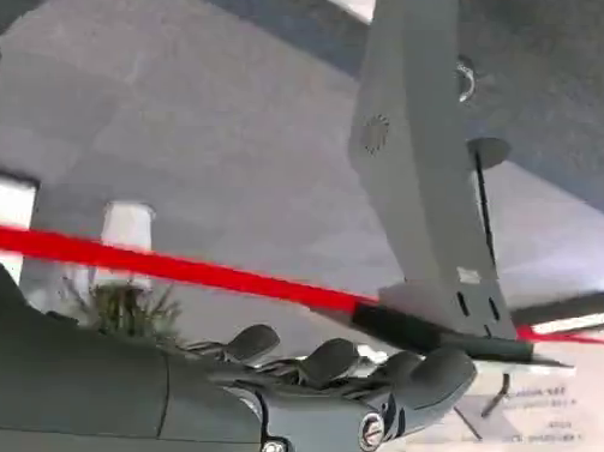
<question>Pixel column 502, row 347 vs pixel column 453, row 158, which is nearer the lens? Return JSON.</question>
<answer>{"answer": "pixel column 502, row 347"}</answer>
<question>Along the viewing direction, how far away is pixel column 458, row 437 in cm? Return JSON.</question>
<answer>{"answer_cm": 520}</answer>
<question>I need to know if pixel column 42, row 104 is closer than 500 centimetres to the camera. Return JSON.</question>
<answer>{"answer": true}</answer>
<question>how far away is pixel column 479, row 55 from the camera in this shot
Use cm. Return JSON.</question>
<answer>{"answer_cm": 169}</answer>
